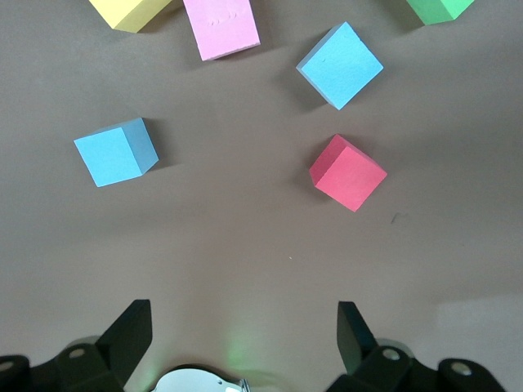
Prompt: If a vertical line is drawn on the image halfway between the pink block seen at (x=344, y=173) and the yellow cube seen at (x=126, y=15), is the pink block seen at (x=344, y=173) to its right or left?
Response: right

Prompt: If you spun the picture half a turn, which of the pink block seen at (x=344, y=173) or the yellow cube seen at (x=126, y=15) would sit lower in the frame?
Response: the yellow cube

Prompt: To move the yellow cube seen at (x=126, y=15) farther from the middle of the picture, which way would it have to go, left or right?
Response: left

